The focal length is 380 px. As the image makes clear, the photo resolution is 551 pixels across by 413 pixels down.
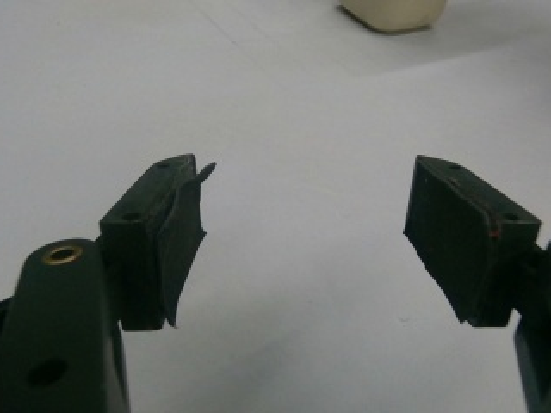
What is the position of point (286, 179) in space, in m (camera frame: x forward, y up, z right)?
(0.193, 0.014, 0.006)

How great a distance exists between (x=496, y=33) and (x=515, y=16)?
6.6 cm

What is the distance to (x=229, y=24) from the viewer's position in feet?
1.018

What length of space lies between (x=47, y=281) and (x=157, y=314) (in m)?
0.023

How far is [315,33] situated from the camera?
0.314 meters

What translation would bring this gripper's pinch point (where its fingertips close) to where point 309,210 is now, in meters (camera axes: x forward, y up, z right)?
(0.073, -0.007, 0.009)

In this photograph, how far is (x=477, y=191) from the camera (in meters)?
0.086

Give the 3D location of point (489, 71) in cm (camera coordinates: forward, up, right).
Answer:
(29.9, 11.1, 17.6)

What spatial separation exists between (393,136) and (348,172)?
49mm

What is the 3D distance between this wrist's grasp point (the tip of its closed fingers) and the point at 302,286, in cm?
5.9

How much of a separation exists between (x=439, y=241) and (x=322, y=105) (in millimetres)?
167

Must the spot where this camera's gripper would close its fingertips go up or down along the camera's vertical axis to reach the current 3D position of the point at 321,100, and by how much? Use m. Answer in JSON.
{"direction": "up", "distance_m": 0.066}

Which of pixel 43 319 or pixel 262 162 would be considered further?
pixel 262 162

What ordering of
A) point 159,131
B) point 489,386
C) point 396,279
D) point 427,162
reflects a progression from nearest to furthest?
point 427,162, point 489,386, point 396,279, point 159,131

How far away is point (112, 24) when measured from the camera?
29.2 cm

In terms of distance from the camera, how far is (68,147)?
7.69 inches

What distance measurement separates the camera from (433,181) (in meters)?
0.095

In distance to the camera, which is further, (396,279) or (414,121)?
(414,121)

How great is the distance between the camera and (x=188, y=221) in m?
0.098

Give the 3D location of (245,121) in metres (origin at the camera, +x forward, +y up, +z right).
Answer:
(0.224, 0.051, -0.018)

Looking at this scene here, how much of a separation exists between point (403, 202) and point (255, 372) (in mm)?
112

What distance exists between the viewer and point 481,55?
318 mm

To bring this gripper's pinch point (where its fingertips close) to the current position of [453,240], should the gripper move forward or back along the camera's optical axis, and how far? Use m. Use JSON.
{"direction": "back", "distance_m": 0.020}

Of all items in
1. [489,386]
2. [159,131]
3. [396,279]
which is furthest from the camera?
[159,131]

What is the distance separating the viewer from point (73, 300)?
63 millimetres

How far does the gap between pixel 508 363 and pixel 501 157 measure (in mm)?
134
